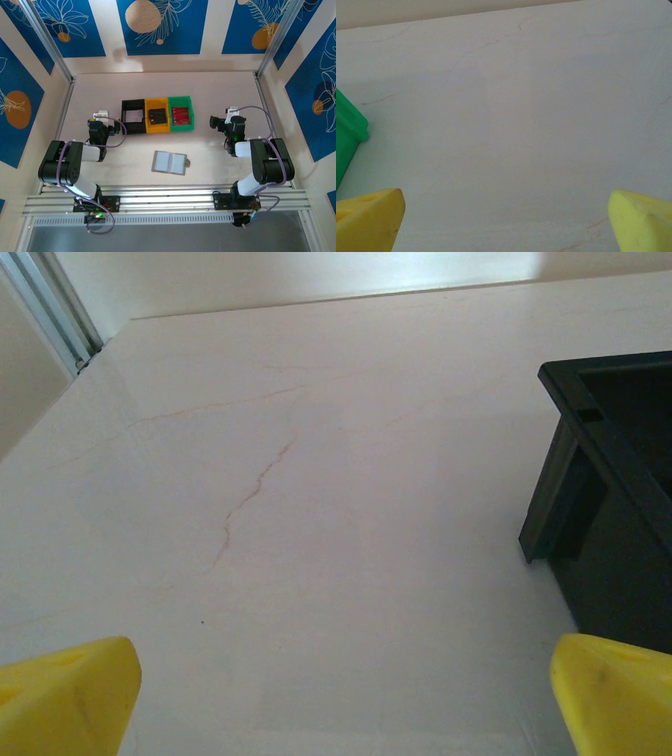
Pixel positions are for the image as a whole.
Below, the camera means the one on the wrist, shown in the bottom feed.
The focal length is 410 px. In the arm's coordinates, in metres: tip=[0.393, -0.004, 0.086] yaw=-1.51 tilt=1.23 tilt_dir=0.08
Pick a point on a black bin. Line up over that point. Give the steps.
Black bin: pixel (609, 526)
Going straight down, the gripper lands at: (361, 745)
Error right in the picture ≈ 0.081 m
Error up in the picture ≈ 0.041 m
Picture right, in the arm's axes = (cos(yaw), sin(yaw)) = (cos(-1.51), sin(-1.51)) = (0.061, -0.998)
Picture up, in the arm's axes = (-sin(yaw), cos(yaw)) = (0.998, 0.061)
Move = error right × picture right + error up × picture up = 0.081 × (0.061, -0.998) + 0.041 × (0.998, 0.061) = (0.046, -0.078) m
Target = tip + move = (0.393, -0.004) + (0.046, -0.078) = (0.439, -0.082) m
Length of the move = √(0.046² + (-0.078)²) = 0.091 m
Lined up to begin with (within 0.02 m)? 0.091 ≥ 0.02, so no
